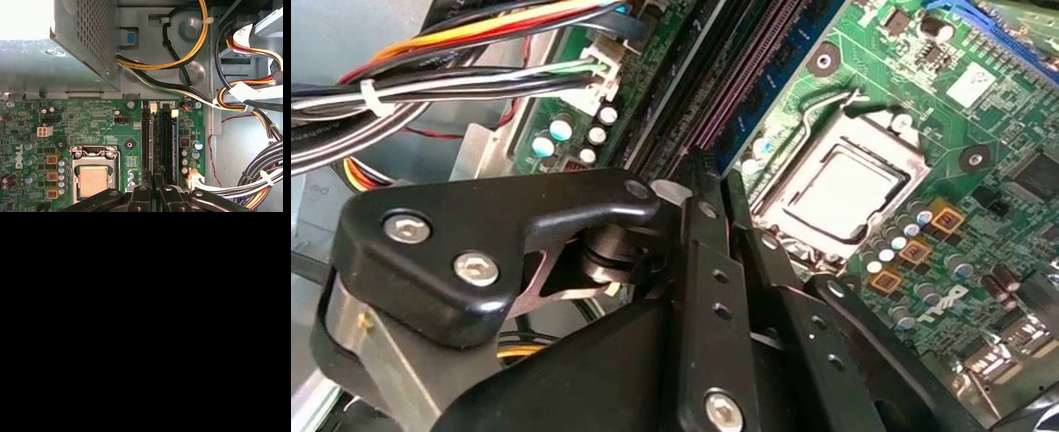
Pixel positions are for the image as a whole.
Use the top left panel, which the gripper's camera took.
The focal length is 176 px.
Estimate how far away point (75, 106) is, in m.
0.191
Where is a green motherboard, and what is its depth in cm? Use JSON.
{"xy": [89, 124], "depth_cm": 19.0}
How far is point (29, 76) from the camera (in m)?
0.109
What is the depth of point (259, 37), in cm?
13.8
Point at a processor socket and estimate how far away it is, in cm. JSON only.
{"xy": [93, 177], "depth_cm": 18.3}
